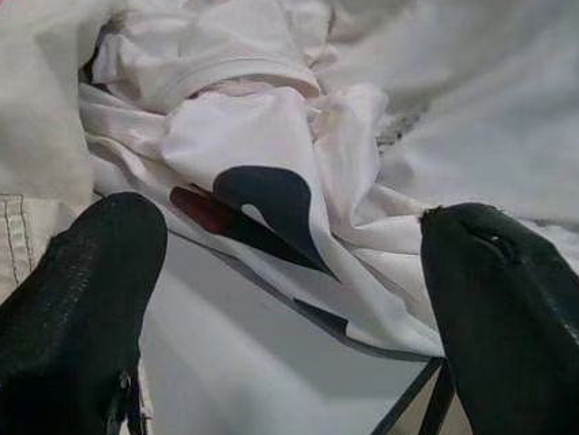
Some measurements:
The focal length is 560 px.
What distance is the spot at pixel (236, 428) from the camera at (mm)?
192 mm.
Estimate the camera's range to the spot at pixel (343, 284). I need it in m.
Roughly 0.218 m from the viewpoint.
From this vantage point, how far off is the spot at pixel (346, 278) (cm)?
Its depth is about 21.6 cm.
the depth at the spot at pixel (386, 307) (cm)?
Depth: 21.8 cm.
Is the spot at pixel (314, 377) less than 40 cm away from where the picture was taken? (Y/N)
Y
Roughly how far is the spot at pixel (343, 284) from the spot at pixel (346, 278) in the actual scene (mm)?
Roughly 3 mm in a straight line.
